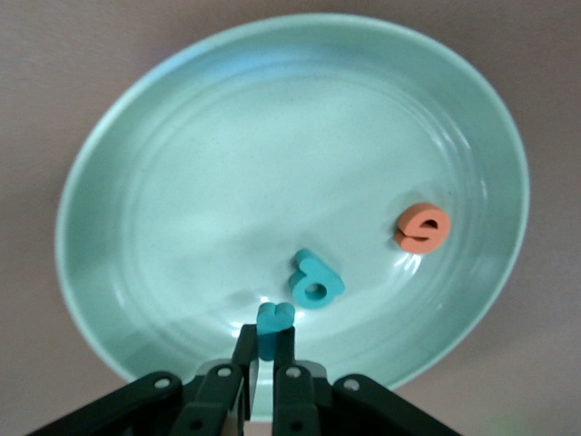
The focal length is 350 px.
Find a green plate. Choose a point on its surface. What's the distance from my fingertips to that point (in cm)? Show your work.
Where the fingertips would meet: at (269, 347), depth ≈ 16.4 cm
Green plate: at (182, 182), depth ≈ 14.6 cm
Forward = object depth - fingertip depth = 14.6 - 16.4 = -1.8 cm
Right of the fingertips ≈ -3.5 cm
Down from the fingertips ≈ -7.5 cm
Straight-line distance = √(forward² + right² + down²) = √((-1.8)² + (-3.5)² + (-7.5)²) = 8.5 cm
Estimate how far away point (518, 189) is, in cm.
14.8
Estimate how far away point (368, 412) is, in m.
0.10
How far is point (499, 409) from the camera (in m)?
0.28
